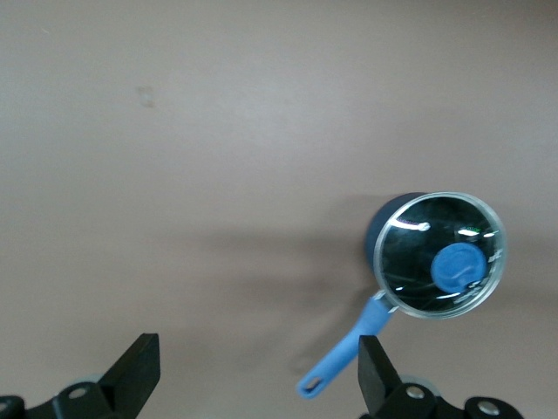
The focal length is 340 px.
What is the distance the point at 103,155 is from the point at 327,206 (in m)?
0.341

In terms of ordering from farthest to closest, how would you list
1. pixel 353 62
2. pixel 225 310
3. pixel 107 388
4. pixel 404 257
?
pixel 225 310
pixel 353 62
pixel 404 257
pixel 107 388

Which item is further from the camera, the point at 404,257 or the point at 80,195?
the point at 80,195

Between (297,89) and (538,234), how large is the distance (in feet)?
1.413

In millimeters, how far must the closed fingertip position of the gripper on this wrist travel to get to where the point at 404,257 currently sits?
330

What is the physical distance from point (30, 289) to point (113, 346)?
158 mm

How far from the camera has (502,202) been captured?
20.10 inches

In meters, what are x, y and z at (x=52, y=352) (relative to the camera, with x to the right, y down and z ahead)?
(-0.370, 0.224, 0.541)

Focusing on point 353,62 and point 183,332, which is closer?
point 353,62

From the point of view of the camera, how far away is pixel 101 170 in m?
0.499

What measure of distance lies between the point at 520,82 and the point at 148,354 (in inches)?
22.99

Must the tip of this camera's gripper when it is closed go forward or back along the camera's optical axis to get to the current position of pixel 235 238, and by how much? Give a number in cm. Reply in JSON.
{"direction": "forward", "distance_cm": 35.2}

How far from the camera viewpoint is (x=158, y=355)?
0.154 metres

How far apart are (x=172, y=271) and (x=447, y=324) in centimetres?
44.6

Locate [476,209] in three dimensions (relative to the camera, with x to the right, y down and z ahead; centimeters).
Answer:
(25.4, -0.6, 43.8)

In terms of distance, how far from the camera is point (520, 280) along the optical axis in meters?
0.529

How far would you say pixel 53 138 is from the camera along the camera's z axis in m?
0.493

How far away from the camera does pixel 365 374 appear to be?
0.140m

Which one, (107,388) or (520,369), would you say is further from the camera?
(520,369)

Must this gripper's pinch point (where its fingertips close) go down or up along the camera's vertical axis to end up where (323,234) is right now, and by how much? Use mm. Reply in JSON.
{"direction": "up", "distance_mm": 30}

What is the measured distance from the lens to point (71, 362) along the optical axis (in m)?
0.544

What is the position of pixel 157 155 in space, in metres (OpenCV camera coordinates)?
(-0.183, -0.085, 0.497)

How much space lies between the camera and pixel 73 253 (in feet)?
1.700

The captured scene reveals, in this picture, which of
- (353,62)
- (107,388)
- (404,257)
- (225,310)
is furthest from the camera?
(225,310)

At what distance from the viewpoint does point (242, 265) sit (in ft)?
1.713

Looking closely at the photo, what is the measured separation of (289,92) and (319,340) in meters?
0.385

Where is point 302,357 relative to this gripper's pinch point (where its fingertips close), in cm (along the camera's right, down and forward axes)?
(4.3, 17.1, 38.1)
